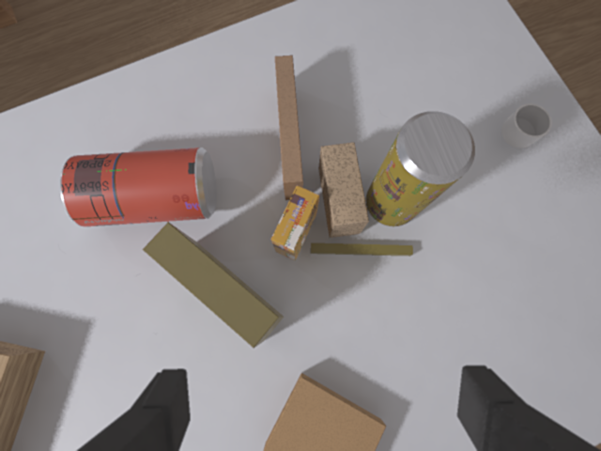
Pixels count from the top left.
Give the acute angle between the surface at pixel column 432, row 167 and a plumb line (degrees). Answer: 90°
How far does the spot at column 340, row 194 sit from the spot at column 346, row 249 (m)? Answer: 0.06 meters
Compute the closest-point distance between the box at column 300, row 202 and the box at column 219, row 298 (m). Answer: 0.04 meters
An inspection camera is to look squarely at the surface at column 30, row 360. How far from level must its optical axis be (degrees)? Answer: 0°
